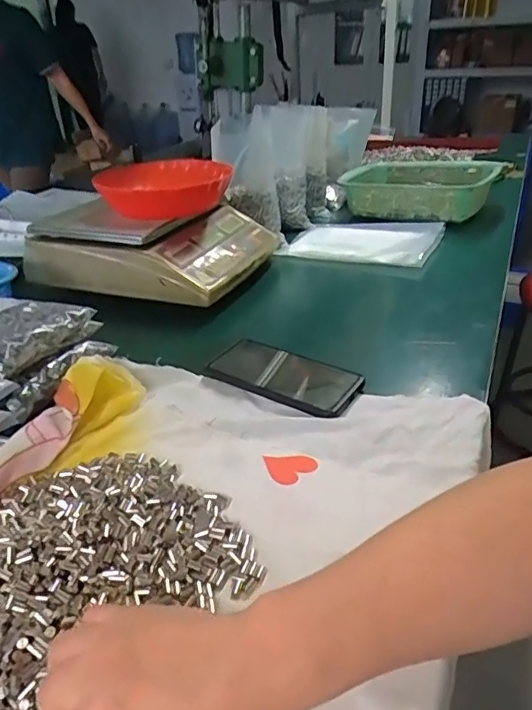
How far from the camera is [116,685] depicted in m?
0.241

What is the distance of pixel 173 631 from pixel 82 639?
0.048 metres

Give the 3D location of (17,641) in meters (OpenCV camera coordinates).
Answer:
(-0.145, 0.167, 0.321)

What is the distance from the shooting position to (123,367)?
22.26 inches

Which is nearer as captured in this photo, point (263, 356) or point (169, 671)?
point (169, 671)

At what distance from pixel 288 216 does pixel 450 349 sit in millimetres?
497

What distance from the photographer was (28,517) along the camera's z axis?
40.5 cm

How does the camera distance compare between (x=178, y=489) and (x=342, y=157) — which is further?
(x=342, y=157)

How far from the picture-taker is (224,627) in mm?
264

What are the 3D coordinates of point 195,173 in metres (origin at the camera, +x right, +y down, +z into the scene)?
(-0.112, -0.287, 0.872)

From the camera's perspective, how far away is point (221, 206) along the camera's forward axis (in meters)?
0.921

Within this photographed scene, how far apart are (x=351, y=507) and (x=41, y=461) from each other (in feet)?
0.877

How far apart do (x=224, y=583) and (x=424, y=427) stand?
232 millimetres

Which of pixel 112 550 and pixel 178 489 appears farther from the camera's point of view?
pixel 178 489

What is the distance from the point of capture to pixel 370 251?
0.901 metres

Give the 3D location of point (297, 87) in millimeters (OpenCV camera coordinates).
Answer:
(102, -875, 1796)

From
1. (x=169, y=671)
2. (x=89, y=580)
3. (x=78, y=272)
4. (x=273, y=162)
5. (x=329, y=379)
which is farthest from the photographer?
(x=273, y=162)

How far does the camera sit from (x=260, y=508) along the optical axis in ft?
1.418

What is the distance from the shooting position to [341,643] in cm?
25.2

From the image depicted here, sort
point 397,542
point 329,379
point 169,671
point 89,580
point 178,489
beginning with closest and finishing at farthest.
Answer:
point 169,671 < point 397,542 < point 89,580 < point 178,489 < point 329,379

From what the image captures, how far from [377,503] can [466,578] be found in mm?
168

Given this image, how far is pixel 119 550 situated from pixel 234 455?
0.135 metres

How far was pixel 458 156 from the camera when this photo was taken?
1.491 m
